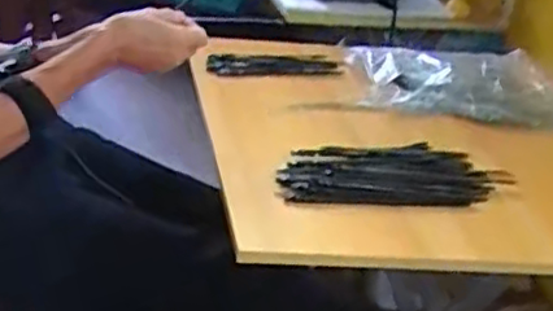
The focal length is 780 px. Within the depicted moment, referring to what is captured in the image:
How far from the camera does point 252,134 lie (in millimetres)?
1042

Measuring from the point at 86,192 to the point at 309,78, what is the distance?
429 millimetres

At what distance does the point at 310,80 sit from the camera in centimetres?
133.5

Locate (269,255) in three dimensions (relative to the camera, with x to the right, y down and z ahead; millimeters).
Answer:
(-8, 96, 754)

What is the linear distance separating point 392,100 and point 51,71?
52.3 centimetres

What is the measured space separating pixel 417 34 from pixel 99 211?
98.3cm

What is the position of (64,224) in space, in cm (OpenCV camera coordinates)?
(-32.3, 10.6, 116.7)

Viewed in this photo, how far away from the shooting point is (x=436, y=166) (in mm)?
981

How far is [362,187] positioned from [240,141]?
183 millimetres

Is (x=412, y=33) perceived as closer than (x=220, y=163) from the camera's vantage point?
No

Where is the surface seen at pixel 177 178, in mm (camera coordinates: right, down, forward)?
(-186, 43, 1459)

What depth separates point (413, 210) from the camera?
884mm

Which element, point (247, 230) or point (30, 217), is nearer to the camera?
point (247, 230)

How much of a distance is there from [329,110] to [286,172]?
0.314m

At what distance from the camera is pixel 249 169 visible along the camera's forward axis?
91.8 cm

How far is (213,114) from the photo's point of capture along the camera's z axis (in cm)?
104.4

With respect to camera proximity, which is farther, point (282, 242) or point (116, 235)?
point (116, 235)

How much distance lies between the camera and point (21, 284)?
1.146 meters

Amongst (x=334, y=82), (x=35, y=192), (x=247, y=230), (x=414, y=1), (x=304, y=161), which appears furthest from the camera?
(x=414, y=1)

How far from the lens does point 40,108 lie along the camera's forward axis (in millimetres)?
996

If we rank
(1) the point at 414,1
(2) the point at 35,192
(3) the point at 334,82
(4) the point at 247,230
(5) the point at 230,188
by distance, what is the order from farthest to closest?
(1) the point at 414,1 → (3) the point at 334,82 → (2) the point at 35,192 → (5) the point at 230,188 → (4) the point at 247,230

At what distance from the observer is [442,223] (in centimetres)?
86.4

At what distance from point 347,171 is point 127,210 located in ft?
1.355
